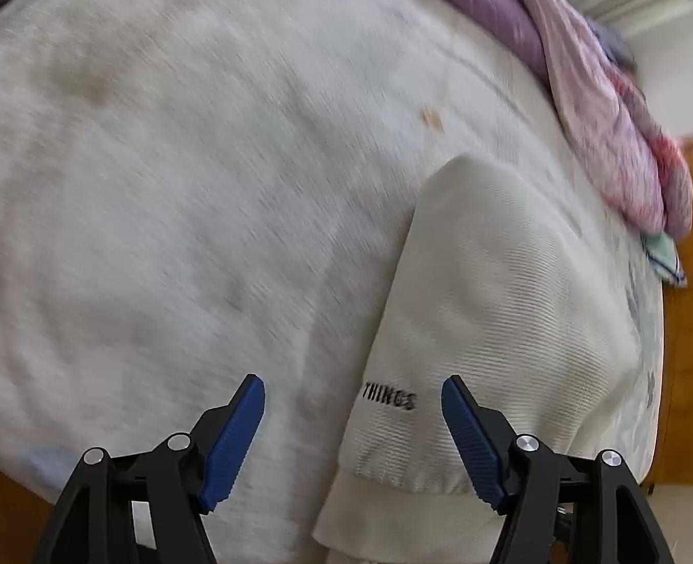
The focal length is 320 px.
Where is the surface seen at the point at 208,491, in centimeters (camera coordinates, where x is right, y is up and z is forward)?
(-3.4, -5.0, 5.8)

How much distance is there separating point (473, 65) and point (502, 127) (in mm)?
117

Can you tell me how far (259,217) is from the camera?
7.51 inches

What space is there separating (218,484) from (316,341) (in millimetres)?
133

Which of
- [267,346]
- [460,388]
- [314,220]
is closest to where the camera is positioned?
[460,388]

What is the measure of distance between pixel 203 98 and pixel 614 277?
30.10 inches

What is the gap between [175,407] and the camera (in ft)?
0.488

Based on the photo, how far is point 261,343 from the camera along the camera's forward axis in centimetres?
17.9

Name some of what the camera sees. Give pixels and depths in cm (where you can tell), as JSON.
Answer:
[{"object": "white patterned bedsheet", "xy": [147, 198], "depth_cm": 15.8}, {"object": "cream knit sweater", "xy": [486, 327]}]

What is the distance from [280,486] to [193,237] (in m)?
0.163

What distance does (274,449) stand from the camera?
17.0 cm

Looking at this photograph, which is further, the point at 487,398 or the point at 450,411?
the point at 487,398

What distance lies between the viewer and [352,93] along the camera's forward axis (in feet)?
0.792

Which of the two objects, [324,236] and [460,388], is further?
[324,236]

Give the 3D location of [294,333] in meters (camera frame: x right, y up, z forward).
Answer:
(-0.032, -0.032, 0.190)

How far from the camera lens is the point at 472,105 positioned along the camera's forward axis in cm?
32.6

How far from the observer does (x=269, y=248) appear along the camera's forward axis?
0.191 m

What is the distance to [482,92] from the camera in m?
0.349
